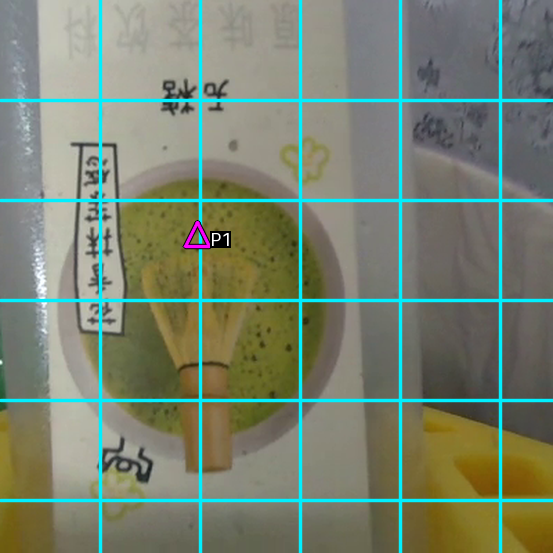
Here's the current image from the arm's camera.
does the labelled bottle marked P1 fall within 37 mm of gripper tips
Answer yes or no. no
